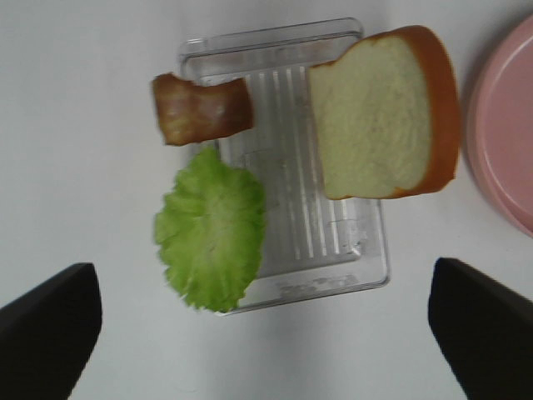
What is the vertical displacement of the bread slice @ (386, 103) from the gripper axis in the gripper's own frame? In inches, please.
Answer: up by 1.2
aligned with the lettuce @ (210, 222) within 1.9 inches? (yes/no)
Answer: No
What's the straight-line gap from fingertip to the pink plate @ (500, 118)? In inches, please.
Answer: 12.1
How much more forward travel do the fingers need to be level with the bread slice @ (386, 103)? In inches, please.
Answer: 5.4
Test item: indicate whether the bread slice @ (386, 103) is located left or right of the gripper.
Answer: right
